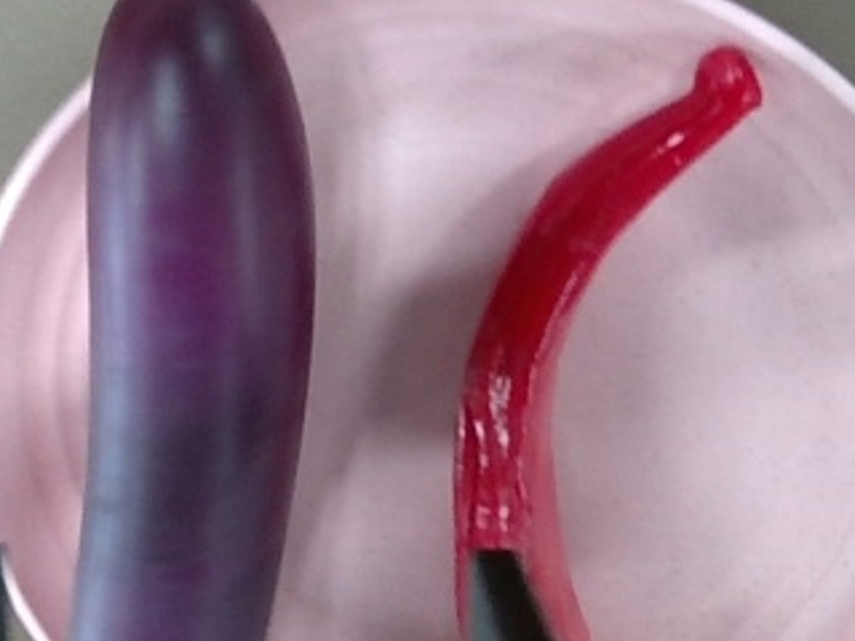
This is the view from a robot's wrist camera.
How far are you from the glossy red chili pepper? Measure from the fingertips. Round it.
6 cm
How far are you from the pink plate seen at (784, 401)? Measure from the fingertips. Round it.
11 cm
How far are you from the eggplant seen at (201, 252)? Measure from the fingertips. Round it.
6 cm
